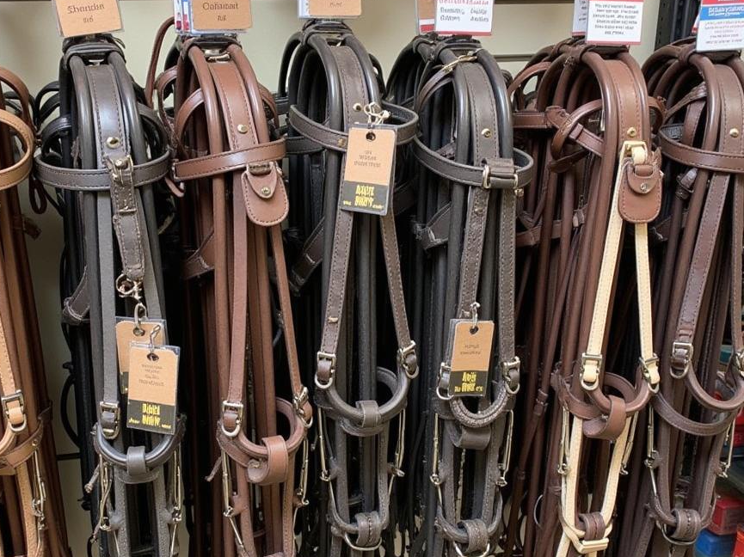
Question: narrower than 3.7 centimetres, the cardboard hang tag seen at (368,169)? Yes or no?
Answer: No

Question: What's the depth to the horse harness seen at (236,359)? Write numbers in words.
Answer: One hundred forty-nine centimetres

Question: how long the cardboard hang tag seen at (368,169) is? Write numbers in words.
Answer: Twelve centimetres

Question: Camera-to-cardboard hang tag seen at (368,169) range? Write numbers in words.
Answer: One hundred forty-six centimetres

